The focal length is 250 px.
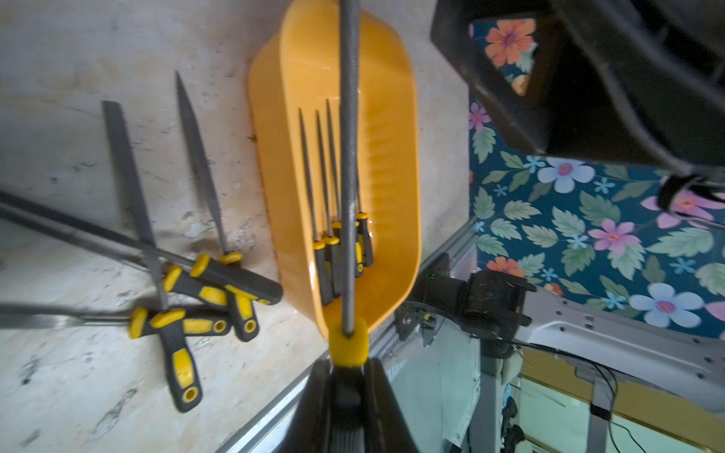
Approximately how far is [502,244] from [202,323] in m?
0.682

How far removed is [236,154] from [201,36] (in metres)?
0.075

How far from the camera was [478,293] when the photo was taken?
36.6 cm

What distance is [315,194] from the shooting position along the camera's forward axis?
25.2cm

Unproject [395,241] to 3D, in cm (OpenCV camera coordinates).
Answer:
(5.5, 1.5, 30.6)

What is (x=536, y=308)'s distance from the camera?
318 mm

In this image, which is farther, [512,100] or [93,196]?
[93,196]

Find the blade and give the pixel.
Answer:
[350,157]

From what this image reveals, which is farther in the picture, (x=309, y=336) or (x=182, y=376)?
(x=309, y=336)

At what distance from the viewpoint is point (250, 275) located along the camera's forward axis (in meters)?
0.173

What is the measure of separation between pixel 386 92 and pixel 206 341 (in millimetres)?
270

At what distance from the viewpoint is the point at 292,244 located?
18.9 cm

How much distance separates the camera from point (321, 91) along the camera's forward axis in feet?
0.814

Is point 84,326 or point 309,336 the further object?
point 309,336

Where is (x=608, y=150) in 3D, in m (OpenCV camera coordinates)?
(0.089, -0.025, 0.087)

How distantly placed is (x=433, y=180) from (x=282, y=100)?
0.362 m

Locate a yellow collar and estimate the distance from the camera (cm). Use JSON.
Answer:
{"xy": [348, 344], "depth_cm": 8.2}

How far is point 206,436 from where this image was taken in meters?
0.198

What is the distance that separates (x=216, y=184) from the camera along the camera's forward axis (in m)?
0.186

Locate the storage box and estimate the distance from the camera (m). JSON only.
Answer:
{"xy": [391, 157], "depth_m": 0.284}
